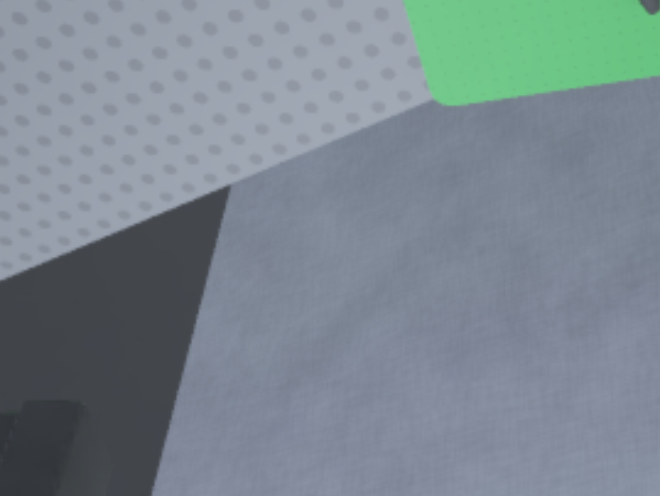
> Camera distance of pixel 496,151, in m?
0.998
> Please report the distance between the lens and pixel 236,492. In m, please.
0.906
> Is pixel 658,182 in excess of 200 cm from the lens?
No.
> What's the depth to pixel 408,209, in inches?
40.1
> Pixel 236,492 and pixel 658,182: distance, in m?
0.437
